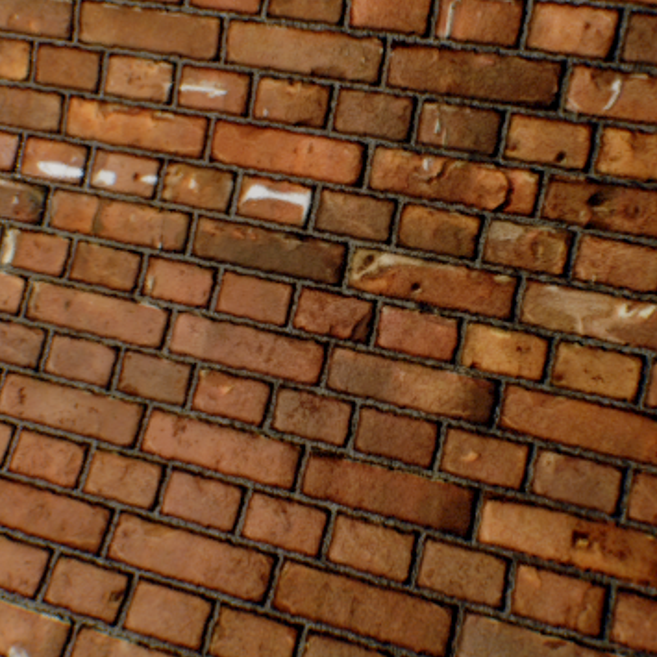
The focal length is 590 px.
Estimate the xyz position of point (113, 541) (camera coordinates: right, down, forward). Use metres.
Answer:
(-0.37, 0.37, 1.13)

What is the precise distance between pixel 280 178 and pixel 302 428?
1.52 feet

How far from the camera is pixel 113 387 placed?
118cm

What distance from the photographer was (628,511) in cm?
96

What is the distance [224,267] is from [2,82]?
61 centimetres

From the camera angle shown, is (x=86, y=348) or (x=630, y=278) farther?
(x=86, y=348)

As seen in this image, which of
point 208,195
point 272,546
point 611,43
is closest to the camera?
point 611,43

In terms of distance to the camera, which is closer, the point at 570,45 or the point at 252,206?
the point at 570,45

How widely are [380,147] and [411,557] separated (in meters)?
0.71

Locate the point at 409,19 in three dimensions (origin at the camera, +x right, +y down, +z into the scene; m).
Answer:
(0.14, -0.55, 0.99)

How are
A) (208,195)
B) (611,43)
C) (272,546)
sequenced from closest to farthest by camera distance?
(611,43), (272,546), (208,195)

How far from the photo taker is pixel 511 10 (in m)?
0.94

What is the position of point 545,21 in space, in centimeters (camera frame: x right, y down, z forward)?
(37, -52, 93)

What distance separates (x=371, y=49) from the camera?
1019mm

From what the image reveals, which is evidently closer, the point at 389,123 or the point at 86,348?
the point at 389,123

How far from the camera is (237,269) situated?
1133 mm

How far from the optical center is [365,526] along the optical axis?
104 cm

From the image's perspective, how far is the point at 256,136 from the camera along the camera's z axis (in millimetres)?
1104

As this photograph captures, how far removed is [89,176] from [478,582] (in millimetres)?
1037

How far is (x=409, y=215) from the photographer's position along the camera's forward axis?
3.43 ft

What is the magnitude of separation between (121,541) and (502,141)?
3.20 feet

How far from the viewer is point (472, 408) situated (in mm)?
1025

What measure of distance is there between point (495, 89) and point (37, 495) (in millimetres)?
1105
